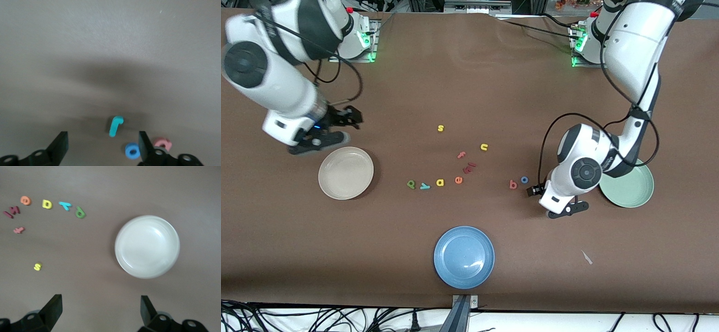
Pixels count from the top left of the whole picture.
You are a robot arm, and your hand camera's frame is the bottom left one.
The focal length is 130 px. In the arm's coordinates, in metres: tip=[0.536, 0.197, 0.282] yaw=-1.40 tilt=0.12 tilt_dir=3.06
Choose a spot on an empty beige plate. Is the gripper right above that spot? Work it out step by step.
Empty beige plate: pixel (147, 246)
Spot straight below the gripper: (109, 247)
Gap right in the image ~ 0.123 m
Gap up in the image ~ 0.003 m
Image right, in the arm's axes = (cos(yaw), sin(yaw)) = (cos(-1.40), sin(-1.40)) = (0.170, -0.985)
Image up, in the arm's axes = (-sin(yaw), cos(yaw)) = (0.985, 0.170)
Move = gap right * image right + gap up * image up = 0.123 * (0.170, -0.985) + 0.003 * (0.985, 0.170) = (0.024, -0.121) m
Target = tip + move = (0.536, 0.197) + (0.024, -0.121) = (0.560, 0.076) m
Distance to move = sqrt(0.024**2 + (-0.121)**2) = 0.123 m
Lined up (within 0.02 m)? 0.123 >= 0.02, so no
